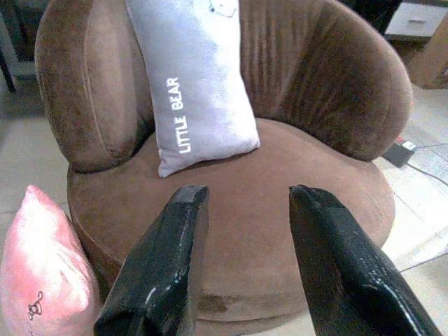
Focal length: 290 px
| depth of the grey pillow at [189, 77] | 56.1cm. |
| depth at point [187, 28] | 55.2cm. |
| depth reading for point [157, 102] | 58.1cm. |
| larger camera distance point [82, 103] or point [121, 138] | Point [121, 138]. |
